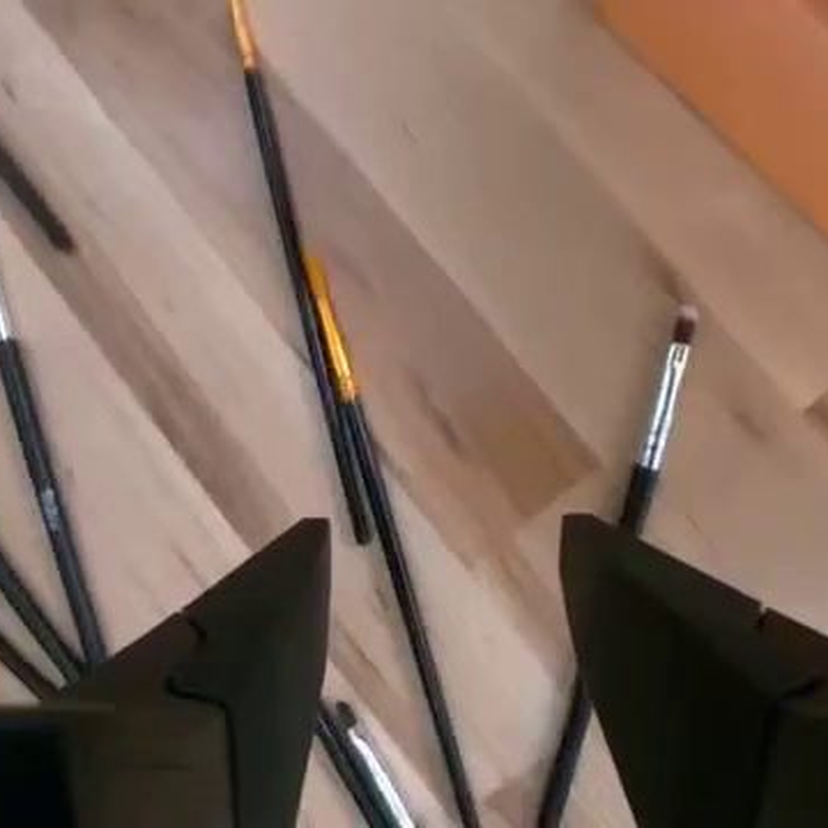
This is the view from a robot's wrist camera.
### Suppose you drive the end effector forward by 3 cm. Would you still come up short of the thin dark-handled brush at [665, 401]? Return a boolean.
True

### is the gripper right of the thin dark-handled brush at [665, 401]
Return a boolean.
False

